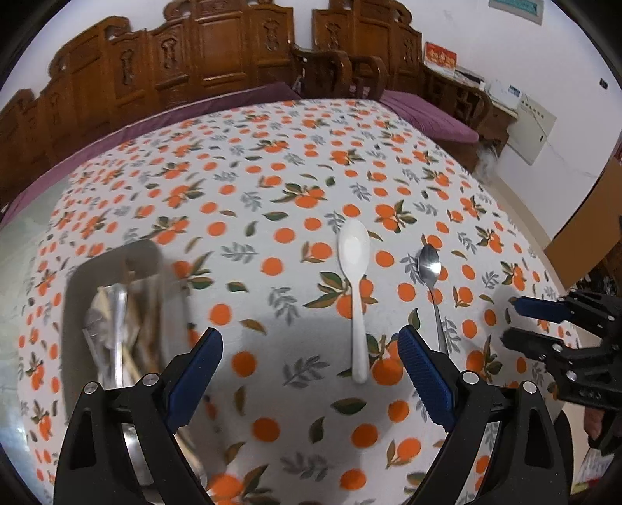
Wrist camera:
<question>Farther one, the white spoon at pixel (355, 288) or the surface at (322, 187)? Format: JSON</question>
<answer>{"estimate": "surface at (322, 187)"}</answer>
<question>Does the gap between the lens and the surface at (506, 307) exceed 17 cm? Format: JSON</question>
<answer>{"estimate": true}</answer>
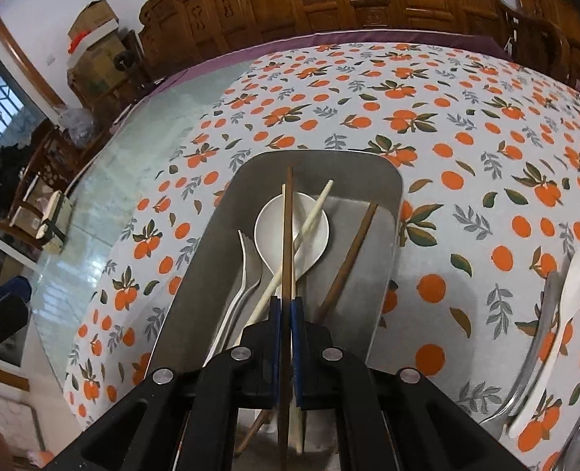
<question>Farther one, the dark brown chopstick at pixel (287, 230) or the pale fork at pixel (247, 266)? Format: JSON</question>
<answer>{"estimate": "pale fork"}</answer>
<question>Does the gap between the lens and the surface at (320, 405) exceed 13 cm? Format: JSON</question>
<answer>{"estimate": false}</answer>
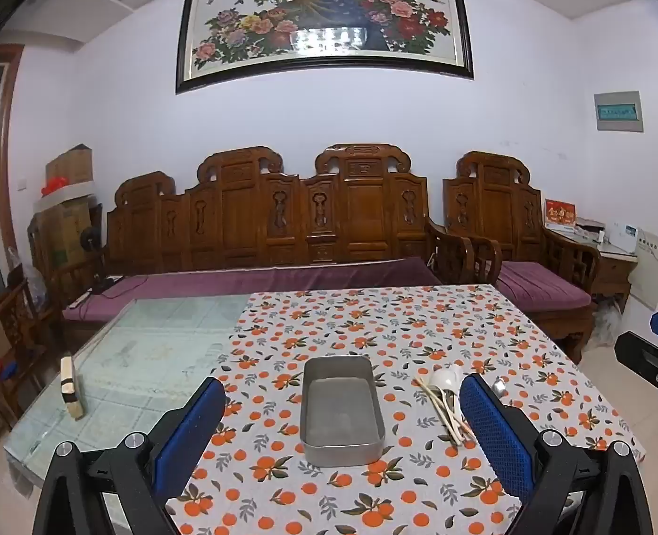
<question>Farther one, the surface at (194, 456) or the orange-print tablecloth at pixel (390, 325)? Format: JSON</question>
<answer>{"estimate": "orange-print tablecloth at pixel (390, 325)"}</answer>
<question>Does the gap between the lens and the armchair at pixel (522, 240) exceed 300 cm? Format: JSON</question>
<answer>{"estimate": false}</answer>
